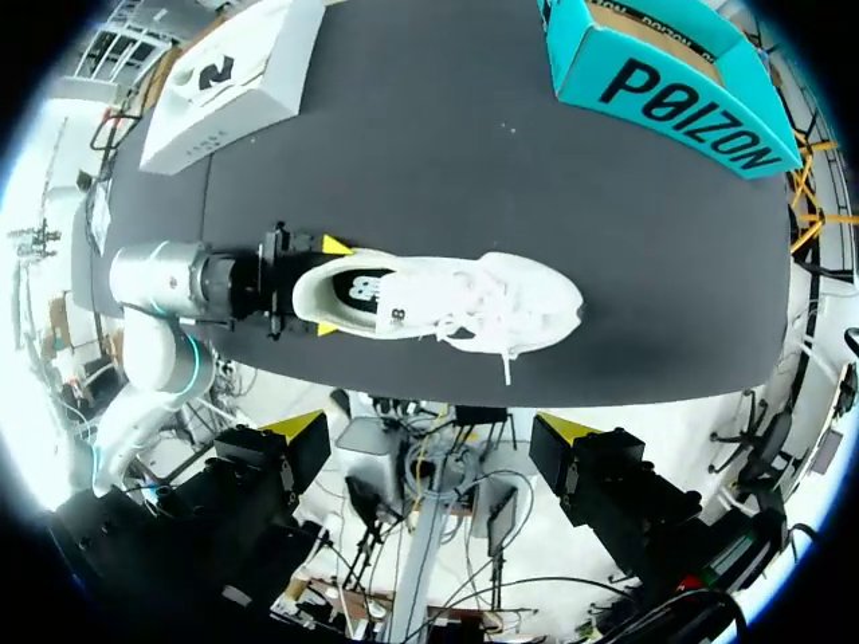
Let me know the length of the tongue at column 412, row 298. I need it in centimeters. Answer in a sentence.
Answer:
In the real world, the longest dimension of the tongue at column 412, row 298 is about 7.0 cm.
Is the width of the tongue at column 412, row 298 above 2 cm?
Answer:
Yes.
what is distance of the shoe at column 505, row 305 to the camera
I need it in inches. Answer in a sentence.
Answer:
The shoe at column 505, row 305 has a depth from the camera of 9.3 in.
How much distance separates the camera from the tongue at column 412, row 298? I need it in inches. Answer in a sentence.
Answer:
The estimated depth of the tongue at column 412, row 298 from the camera is 8.6 in.
